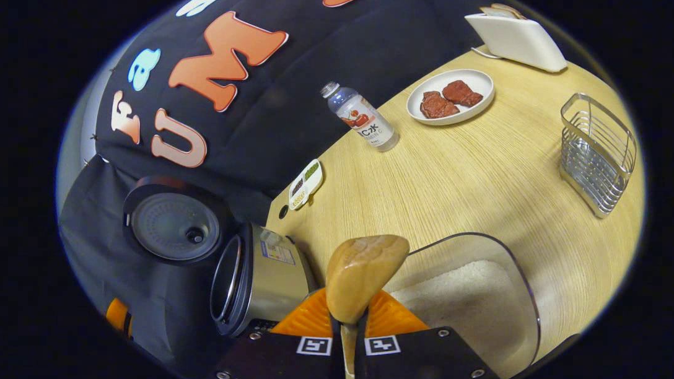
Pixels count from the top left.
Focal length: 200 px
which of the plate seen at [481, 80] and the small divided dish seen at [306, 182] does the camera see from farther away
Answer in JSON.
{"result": "small divided dish"}
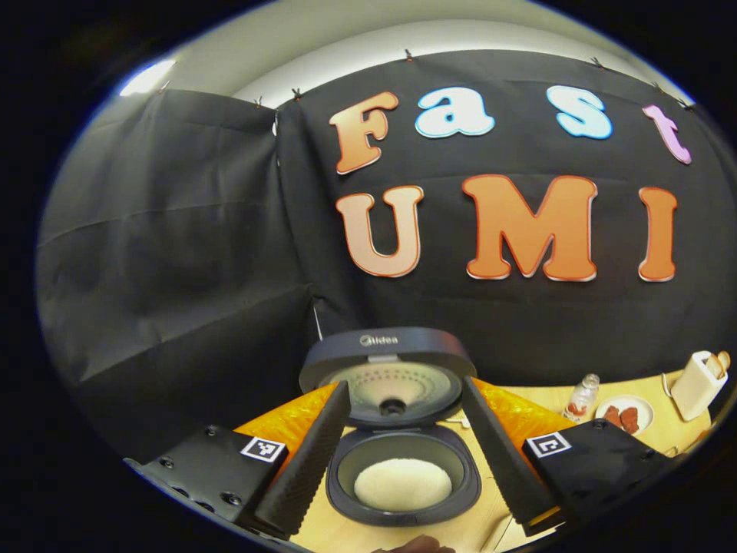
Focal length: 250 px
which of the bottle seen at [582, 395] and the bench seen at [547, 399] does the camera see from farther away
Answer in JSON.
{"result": "bench"}
